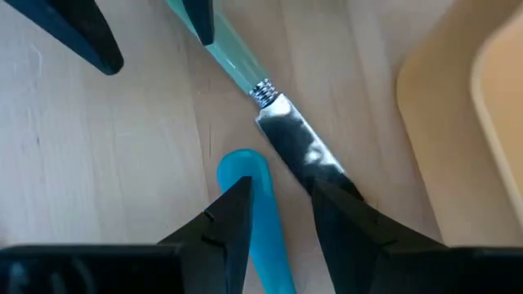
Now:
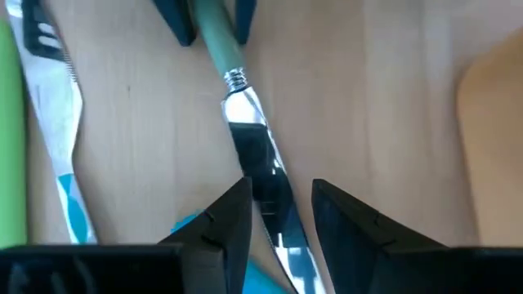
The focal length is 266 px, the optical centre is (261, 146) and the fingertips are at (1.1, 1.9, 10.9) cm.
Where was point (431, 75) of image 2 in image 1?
[368, 76]
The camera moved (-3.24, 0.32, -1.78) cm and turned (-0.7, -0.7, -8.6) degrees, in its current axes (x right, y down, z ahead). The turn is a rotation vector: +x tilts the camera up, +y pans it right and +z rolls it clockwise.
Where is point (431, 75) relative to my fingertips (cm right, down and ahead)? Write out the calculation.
In image 1: (368, 76)
Lens distortion: small
Without the rotation = (368, 76) rotated by (0.7, 0.7, 8.6) degrees = (382, 89)
Shift in x = 382 - 431 = -49 px
Pixels from centre = 382 - 261 = 121 px
Depth = (focal length × move right - pixels from centre × move ahead) / shift = (266 × (-3.24) - 121 × (-1.78)) / (-49) = (-861.84 - (-215.38)) / (-49) = -646.46 / (-49) = 13.2 cm
Right of the camera ≈ 8.6 cm
Down from the camera ≈ -3.6 cm
From the fingertips = (right, down, depth) - fingertips = (8.6, -3.6, 13.2) - (1.1, 1.9, 10.9) = (7.5, -5.5, 2.3) cm
Between the fingers? no
